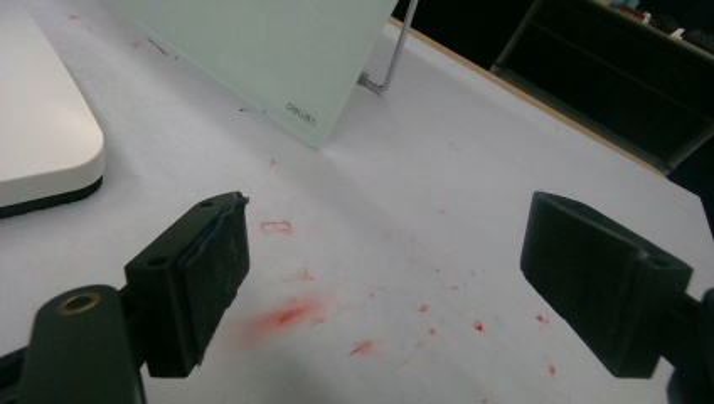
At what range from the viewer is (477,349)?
0.160 m

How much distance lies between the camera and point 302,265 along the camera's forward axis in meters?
0.160

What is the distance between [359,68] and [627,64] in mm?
1496

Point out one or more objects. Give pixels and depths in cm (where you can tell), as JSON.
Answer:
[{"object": "board", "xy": [253, 51], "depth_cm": 22.0}, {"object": "block", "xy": [39, 133]}]

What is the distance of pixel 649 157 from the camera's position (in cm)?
134.5

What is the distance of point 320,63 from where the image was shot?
0.672 feet

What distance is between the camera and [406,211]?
21.0 cm

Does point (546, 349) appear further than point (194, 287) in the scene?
Yes

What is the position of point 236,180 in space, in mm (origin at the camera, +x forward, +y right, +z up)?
(183, -60, 10)

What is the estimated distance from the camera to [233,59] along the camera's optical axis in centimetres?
22.8

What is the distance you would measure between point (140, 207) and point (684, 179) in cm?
175.0

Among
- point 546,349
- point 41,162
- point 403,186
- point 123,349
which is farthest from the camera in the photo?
point 403,186

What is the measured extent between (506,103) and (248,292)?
0.345 metres

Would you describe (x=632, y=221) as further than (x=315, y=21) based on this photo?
Yes

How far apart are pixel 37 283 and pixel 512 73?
5.600 ft

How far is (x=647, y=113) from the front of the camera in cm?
130.1

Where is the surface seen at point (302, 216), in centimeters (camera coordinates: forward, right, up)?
(18.1, -2.7, -0.7)

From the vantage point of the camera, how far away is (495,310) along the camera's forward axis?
179mm
